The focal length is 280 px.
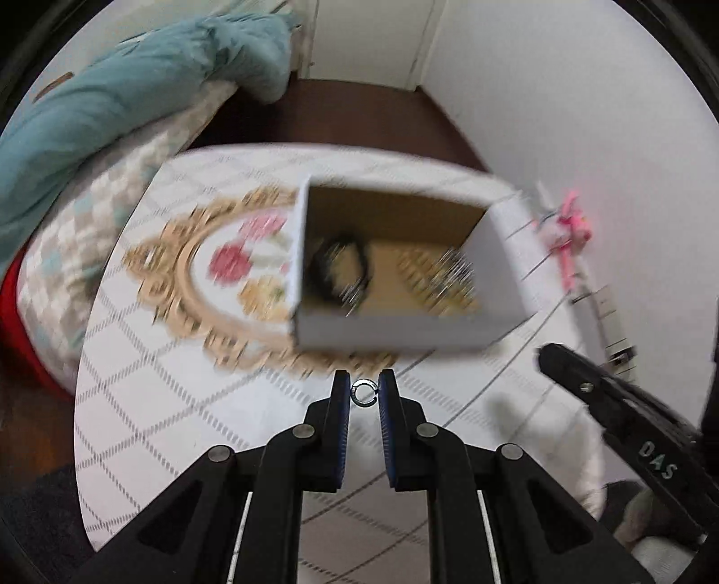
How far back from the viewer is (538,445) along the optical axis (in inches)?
8.02

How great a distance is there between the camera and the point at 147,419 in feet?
0.509

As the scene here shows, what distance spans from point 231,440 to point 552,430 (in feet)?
0.971

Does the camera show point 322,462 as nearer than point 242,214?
Yes

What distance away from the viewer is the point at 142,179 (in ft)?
0.883

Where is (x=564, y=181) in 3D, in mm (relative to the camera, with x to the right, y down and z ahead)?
(689, -422, 681)

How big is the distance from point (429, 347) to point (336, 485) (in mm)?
171

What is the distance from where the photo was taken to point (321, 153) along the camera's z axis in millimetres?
335

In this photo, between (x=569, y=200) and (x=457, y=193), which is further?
(x=569, y=200)

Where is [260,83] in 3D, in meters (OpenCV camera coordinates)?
(-0.332, -0.724, 0.639)

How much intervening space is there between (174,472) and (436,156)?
1478 millimetres

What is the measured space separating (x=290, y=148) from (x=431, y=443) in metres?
0.385

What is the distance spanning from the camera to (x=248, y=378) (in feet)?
0.631

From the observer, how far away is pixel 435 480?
0.061 meters

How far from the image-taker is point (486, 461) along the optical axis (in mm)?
69

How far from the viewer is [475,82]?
1.027 m

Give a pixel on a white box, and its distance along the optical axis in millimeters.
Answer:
[396,332], 187 millimeters

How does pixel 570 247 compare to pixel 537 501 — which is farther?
pixel 570 247
